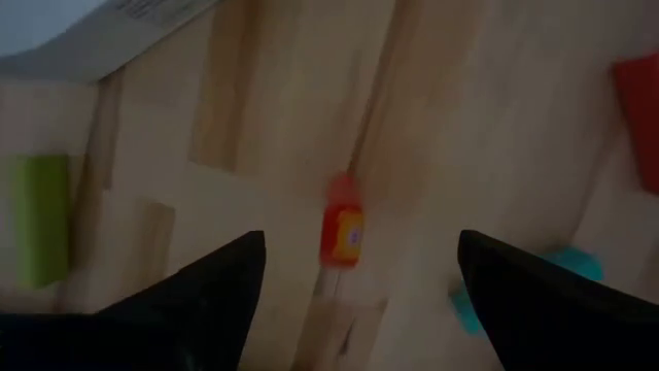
Align with the green block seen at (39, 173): left or right?
=> Left, I think.
From the camera, how far is the green block in cm?
=> I'd estimate 18.6 cm.
